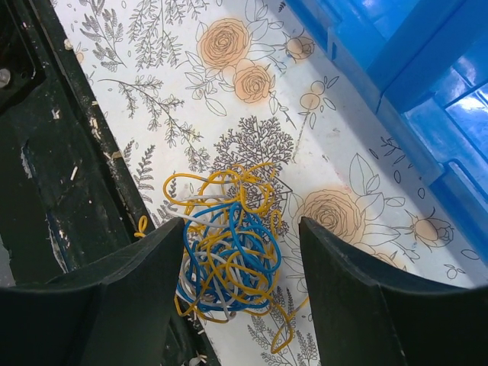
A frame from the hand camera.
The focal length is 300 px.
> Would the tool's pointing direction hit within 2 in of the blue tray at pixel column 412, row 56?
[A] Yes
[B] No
[B]
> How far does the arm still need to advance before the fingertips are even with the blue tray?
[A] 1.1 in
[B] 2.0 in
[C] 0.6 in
[A]
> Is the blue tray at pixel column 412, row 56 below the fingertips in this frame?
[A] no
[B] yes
[A]
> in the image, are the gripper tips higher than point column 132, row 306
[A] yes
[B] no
[A]
